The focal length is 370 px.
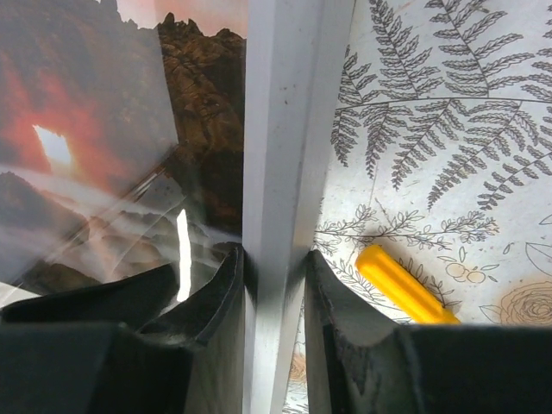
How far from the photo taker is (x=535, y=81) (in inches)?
5.15

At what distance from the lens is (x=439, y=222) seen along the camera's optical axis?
0.571ft

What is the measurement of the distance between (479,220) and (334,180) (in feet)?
0.223

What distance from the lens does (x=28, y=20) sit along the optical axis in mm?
177

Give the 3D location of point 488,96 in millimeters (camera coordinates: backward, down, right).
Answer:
(-138, -41, 79)

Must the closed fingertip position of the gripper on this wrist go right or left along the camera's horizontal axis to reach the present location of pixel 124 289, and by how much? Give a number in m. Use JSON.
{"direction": "left", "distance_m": 0.078}

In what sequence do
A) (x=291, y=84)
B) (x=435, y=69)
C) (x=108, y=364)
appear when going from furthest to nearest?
(x=435, y=69) > (x=291, y=84) > (x=108, y=364)

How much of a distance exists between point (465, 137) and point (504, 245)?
58 mm

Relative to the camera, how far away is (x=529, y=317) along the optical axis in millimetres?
189

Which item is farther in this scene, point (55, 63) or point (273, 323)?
point (55, 63)

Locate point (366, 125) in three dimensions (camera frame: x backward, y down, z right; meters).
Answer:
(-0.159, -0.035, 0.038)

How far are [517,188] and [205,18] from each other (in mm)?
147

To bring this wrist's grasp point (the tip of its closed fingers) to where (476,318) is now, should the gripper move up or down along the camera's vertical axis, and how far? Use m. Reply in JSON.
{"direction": "down", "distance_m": 0.041}

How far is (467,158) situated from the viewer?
0.503ft

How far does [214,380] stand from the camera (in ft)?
0.225

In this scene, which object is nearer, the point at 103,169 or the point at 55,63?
the point at 55,63

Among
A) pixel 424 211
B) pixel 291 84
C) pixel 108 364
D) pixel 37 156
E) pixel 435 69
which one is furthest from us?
pixel 37 156

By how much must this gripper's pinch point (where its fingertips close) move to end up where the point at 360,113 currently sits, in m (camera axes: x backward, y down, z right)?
(-0.008, -0.059, 0.035)

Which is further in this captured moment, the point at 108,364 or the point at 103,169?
the point at 103,169

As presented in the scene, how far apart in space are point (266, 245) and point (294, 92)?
55mm

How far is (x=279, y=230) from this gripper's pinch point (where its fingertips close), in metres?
0.020

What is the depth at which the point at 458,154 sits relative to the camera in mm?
154

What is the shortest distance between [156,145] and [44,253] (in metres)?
0.169

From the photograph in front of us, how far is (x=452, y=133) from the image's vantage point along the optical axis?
0.491 feet

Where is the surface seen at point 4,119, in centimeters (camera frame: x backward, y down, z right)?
(-22.1, -5.2, -16.1)

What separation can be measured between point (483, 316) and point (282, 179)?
0.488 ft

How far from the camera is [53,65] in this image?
0.615ft
